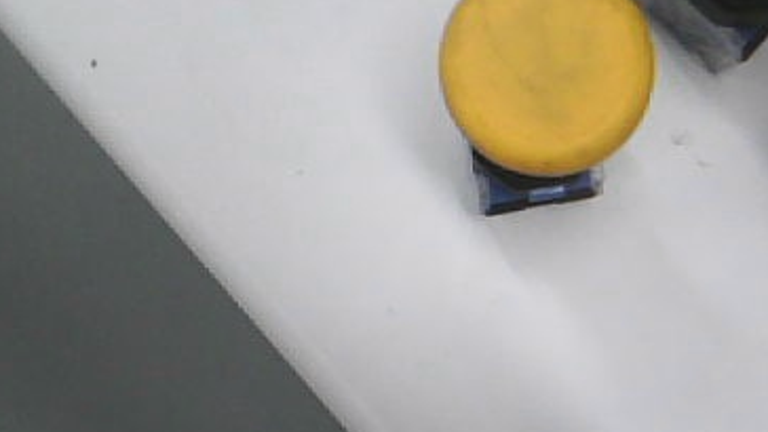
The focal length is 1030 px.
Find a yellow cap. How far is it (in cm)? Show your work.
Position in the image: (545, 51)
Endpoints: (442, 67), (653, 67)
Size in pixels = 653 - 442 = 211 px
Actual size ≈ 3.7 cm
Distance from the camera = focal length * actual size / size in pixels = 1030 * 3.7 / 211 = 18.1 cm
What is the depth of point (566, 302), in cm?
25.3
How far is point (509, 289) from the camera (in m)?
0.252
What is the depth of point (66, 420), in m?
0.987
